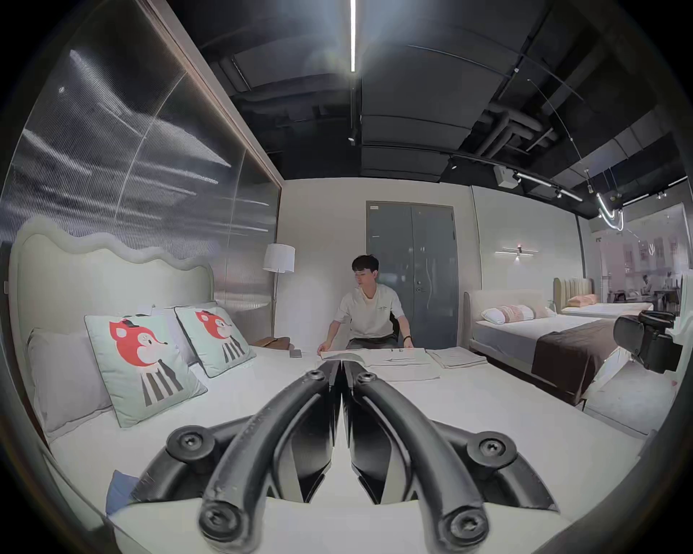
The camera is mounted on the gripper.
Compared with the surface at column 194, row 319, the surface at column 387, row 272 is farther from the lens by 6.8 feet.
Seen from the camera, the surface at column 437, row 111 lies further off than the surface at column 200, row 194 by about 0.8 feet.
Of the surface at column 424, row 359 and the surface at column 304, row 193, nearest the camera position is the surface at column 424, row 359.
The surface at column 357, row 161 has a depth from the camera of 10.2 feet.
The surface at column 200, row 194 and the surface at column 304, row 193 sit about 6.5 feet from each other.
